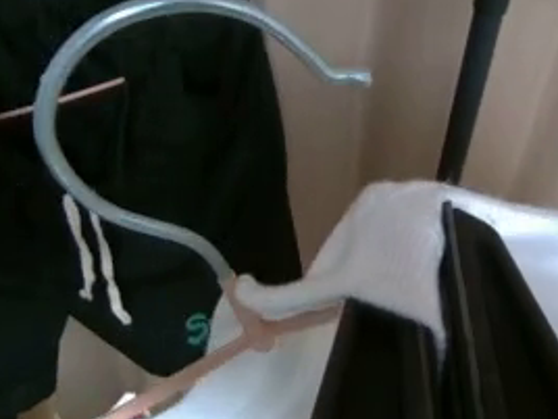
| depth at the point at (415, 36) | 75 cm |
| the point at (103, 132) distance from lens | 65 cm |
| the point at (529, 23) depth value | 70 cm |
